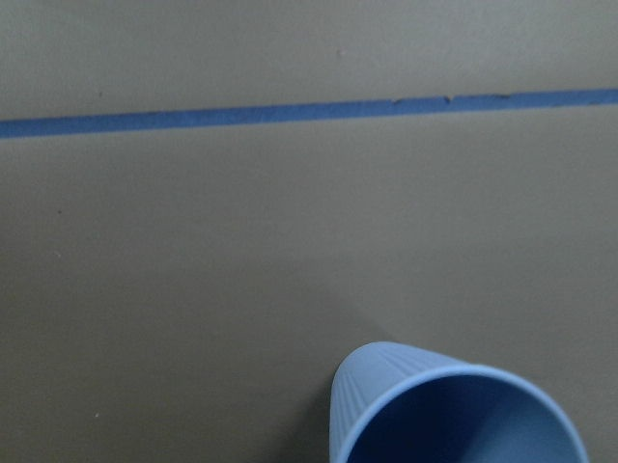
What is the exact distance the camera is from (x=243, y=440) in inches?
9.43

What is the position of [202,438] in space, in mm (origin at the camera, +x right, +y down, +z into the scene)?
(-57, 108, 238)

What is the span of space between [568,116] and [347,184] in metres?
0.140

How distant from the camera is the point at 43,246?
239 millimetres

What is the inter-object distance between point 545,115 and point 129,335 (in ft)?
0.875

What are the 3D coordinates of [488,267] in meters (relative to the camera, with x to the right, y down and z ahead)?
(0.102, 0.019, 0.256)

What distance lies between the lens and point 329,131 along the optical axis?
25.5 cm

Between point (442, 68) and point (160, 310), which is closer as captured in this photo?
point (160, 310)

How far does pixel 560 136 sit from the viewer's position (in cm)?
26.5

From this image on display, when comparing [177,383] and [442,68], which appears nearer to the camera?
[177,383]

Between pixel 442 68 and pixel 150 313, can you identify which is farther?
pixel 442 68

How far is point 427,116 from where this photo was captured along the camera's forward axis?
0.851 feet

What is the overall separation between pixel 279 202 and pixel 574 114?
0.183 metres

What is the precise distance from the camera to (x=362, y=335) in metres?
0.248

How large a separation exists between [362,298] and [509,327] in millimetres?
86

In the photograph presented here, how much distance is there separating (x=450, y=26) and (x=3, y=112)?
256 mm

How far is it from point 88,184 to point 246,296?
0.105m

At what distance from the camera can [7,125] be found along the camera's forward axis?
24.2cm

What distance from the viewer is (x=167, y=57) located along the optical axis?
25.1 cm

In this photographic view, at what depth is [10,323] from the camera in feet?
0.771

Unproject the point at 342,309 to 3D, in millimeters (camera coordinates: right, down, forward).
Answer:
(18, 42, 248)
